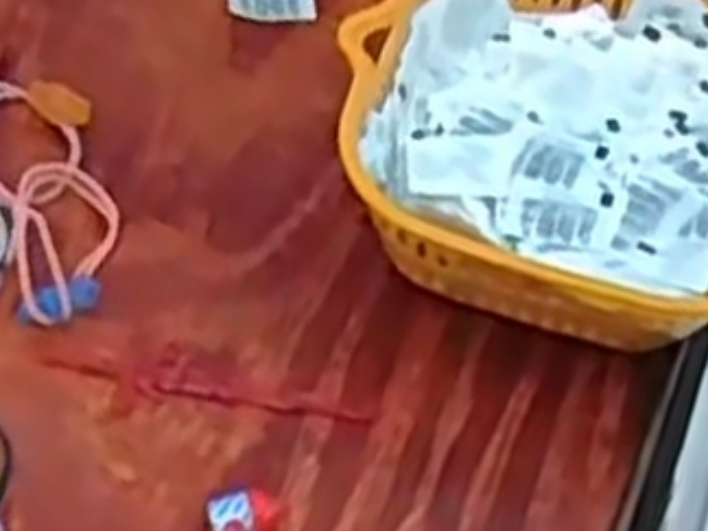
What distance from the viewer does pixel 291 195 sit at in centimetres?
52.2

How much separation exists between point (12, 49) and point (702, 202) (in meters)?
0.245

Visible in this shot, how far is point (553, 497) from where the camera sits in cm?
46.1

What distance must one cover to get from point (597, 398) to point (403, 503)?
70 millimetres

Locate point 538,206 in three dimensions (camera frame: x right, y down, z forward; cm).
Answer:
(5.7, -1.8, 48.2)

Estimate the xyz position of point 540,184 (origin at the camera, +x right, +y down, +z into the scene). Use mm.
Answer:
(58, -25, 488)

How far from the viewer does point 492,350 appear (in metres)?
0.487

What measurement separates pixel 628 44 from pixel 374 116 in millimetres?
94

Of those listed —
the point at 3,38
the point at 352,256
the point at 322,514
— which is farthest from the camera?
the point at 3,38

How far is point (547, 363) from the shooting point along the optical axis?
485mm

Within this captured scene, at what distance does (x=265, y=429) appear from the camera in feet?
1.531

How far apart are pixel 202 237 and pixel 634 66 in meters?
0.152

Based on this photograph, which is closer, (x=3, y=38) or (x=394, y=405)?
(x=394, y=405)

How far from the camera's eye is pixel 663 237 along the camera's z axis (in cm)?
47.7

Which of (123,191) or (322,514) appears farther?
(123,191)

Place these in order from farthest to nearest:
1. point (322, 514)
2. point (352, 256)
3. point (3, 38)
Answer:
point (3, 38) → point (352, 256) → point (322, 514)

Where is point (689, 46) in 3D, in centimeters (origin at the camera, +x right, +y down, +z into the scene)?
(11.0, -7.2, 51.3)

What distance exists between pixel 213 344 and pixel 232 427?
29mm

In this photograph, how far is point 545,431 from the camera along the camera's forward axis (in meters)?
0.474

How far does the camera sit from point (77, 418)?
0.465 metres

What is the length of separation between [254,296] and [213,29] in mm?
116

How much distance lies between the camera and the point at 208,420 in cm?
46.7
